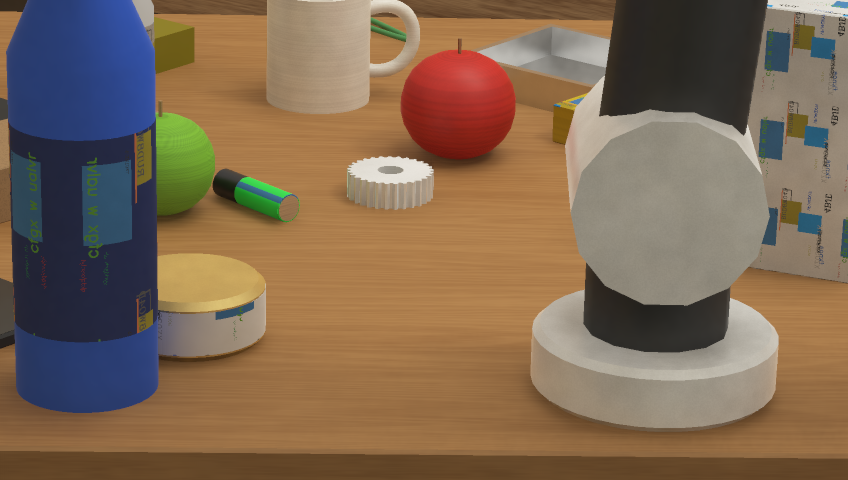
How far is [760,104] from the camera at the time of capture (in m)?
1.640

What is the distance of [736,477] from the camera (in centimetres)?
142.4

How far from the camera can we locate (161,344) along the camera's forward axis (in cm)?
151.1

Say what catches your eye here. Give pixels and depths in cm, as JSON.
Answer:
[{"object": "mug", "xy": [328, 52], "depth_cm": 193.1}, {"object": "battery", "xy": [256, 195], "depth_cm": 173.9}]

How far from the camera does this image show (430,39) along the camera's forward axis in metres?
2.131

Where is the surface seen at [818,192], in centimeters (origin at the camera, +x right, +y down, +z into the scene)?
(23.4, -2.8, 164.3)

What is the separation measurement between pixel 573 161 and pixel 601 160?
0.053 m

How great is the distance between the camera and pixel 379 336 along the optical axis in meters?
1.559

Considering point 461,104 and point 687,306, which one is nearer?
point 687,306

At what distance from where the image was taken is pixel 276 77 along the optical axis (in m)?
1.951

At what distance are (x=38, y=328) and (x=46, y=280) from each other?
29 mm

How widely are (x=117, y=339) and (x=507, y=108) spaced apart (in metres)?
0.469

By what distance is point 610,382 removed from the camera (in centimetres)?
143.6

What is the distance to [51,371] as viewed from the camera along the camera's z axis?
1.444 metres

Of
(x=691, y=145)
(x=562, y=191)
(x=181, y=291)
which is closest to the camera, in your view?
(x=691, y=145)

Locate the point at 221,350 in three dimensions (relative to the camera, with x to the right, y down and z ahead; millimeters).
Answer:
(-111, 61, 1516)

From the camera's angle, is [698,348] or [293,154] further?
[293,154]

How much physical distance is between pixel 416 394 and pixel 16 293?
8.63 inches
